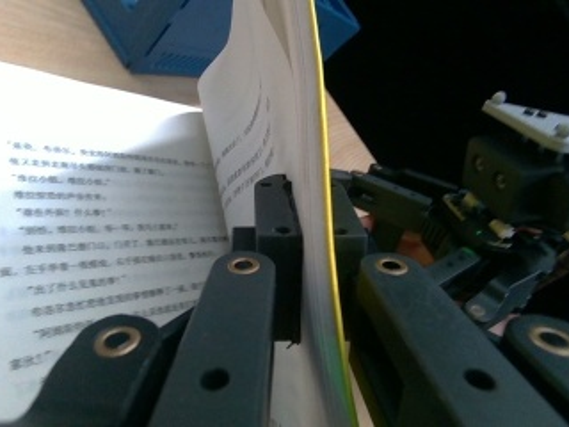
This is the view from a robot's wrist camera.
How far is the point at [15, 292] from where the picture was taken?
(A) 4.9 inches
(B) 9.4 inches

(A) 4.9 inches

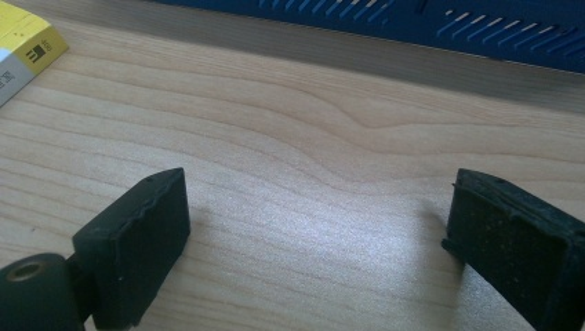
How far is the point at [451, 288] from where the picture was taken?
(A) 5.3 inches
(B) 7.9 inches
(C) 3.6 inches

(C) 3.6 inches

